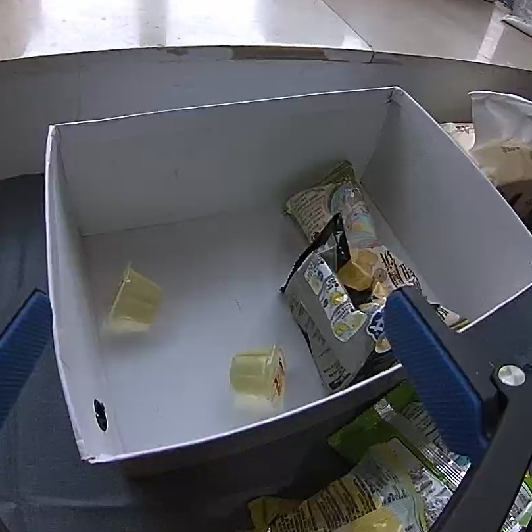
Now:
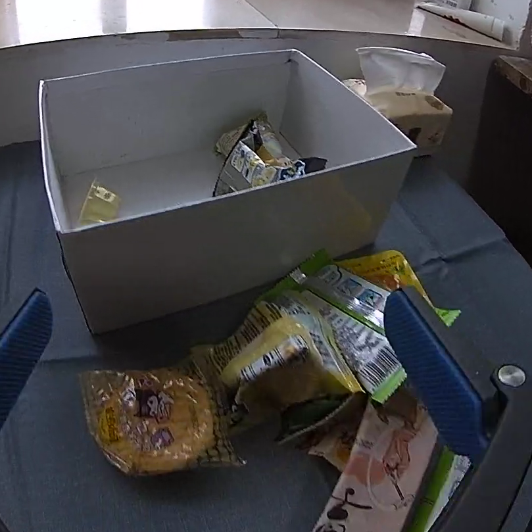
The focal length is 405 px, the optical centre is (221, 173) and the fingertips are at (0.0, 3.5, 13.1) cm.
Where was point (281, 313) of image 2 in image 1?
[374, 501]
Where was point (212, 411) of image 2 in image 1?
out of view
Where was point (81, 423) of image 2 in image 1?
out of view
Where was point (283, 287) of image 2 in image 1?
[365, 426]
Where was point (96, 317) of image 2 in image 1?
[131, 457]
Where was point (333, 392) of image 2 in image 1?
out of view
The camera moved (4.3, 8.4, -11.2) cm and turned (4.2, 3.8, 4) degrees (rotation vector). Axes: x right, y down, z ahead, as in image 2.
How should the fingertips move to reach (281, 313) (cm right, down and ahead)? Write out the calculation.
In image 1: (374, 501)
Lens distortion: too large to triangulate
Depth by eye ≈ 25.4 cm
Right of the camera ≈ 3.9 cm
Down from the camera ≈ 9.3 cm
From the fingertips = (right, down, depth) − fingertips = (3.9, 9.3, 25.4) − (0.0, 3.5, 13.1) = (3.9, 5.8, 12.3) cm
Is that point where the fingertips would close? no
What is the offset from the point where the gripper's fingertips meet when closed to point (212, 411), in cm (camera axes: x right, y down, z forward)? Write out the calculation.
In image 1: out of view, so can't triangulate
Depth by eye ≈ 22.4 cm
Right of the camera ≈ -0.5 cm
Down from the camera ≈ 15.1 cm
From the fingertips = (right, down, depth) − fingertips = (-0.5, 15.1, 22.4) − (0.0, 3.5, 13.1) = (-0.5, 11.6, 9.3) cm
Is that point where the fingertips would close? no
